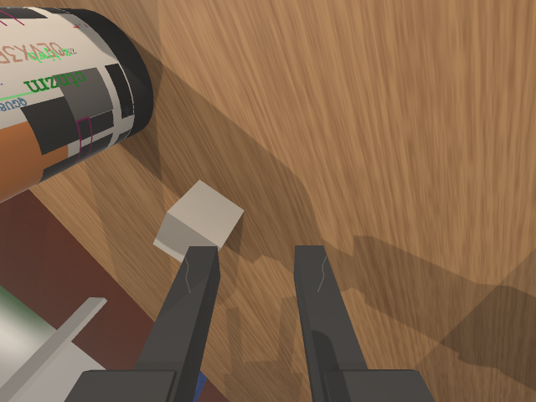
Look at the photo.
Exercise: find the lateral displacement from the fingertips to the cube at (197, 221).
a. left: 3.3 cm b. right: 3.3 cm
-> a
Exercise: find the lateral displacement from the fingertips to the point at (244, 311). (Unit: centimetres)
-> Left: 1.4 cm.
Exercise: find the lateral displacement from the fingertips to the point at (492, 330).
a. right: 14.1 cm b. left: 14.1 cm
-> a
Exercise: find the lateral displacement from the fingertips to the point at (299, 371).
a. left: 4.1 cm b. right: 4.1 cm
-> b
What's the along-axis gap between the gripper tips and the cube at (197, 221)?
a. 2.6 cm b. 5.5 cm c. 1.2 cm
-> a
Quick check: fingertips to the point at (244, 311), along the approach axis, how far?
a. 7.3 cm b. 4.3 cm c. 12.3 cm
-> a
